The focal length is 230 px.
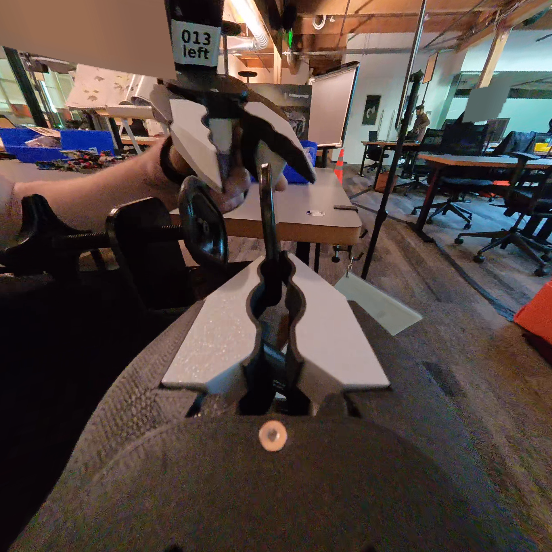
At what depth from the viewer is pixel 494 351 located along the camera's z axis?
1.133 meters

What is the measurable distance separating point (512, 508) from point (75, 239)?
1.157 metres

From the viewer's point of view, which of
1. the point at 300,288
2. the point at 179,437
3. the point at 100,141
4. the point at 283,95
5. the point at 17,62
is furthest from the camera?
the point at 17,62

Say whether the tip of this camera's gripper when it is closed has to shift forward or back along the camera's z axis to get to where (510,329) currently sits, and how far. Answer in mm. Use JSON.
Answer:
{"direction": "forward", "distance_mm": 1111}

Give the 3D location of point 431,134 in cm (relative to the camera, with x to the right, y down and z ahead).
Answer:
(238.6, -216.6, 355.0)

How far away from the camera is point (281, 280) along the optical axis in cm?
12.8

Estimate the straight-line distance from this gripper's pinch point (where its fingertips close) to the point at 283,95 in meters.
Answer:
0.871

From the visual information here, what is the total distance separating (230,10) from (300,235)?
664.6 centimetres

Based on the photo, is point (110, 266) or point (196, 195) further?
point (110, 266)

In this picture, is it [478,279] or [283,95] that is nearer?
[283,95]

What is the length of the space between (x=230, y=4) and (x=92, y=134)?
5.650m

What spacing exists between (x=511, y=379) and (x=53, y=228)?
1.538 m

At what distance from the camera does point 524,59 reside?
4.973 meters

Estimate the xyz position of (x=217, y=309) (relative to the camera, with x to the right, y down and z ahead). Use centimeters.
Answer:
(-2.2, 1.3, 8.9)

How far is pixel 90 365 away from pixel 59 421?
35 millimetres

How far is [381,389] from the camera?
6.3 cm

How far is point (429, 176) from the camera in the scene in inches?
112.92

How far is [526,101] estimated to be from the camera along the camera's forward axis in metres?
4.200

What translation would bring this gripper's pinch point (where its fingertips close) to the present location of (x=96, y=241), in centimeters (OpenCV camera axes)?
(-8.5, -0.1, -4.3)

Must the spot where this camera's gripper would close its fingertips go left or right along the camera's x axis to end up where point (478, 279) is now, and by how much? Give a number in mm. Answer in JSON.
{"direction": "right", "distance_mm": 1488}

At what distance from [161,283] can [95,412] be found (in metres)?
0.087

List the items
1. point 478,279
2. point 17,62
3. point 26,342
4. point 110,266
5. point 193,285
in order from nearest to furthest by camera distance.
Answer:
point 193,285 < point 26,342 < point 17,62 < point 478,279 < point 110,266

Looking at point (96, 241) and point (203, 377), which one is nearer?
point (203, 377)

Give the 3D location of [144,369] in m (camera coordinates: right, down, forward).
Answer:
(-0.038, 0.027, 0.067)

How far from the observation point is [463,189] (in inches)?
97.63

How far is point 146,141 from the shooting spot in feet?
6.768

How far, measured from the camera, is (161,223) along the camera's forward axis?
0.463 feet
